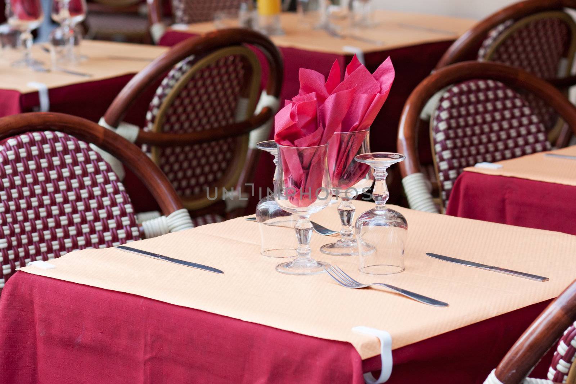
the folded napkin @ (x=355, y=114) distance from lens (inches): 66.4
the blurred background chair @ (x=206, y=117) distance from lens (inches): 107.4
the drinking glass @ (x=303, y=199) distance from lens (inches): 62.8
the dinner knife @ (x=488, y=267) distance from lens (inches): 65.1
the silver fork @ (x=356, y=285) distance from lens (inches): 62.4
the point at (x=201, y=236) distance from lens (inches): 71.3
